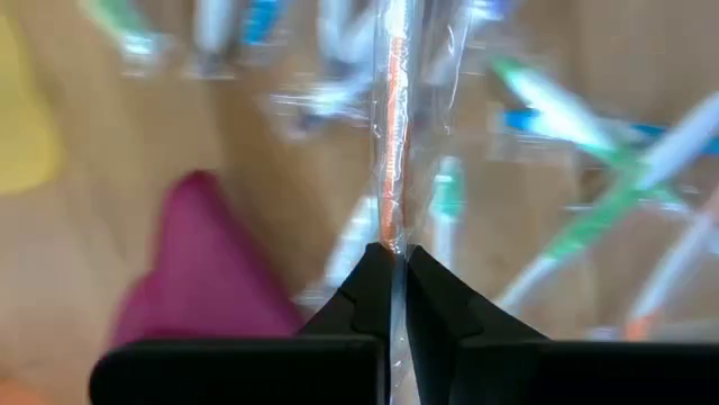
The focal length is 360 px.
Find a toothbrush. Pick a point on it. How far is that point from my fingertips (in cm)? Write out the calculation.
Where the fingertips would meet: pixel (395, 269), depth ≈ 11.0 cm
Toothbrush: pixel (680, 257), depth ≈ 18.4 cm
Forward = object depth - fingertip depth = 18.4 - 11.0 = 7.4 cm
Right of the fingertips ≈ 15.3 cm
Down from the fingertips ≈ 0.7 cm
Straight-line distance = sqrt(forward^2 + right^2 + down^2) = sqrt(7.4^2 + 15.3^2 + 0.7^2) = 17.0 cm
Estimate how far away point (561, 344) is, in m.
0.036
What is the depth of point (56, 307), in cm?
18.7
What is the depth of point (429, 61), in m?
0.173
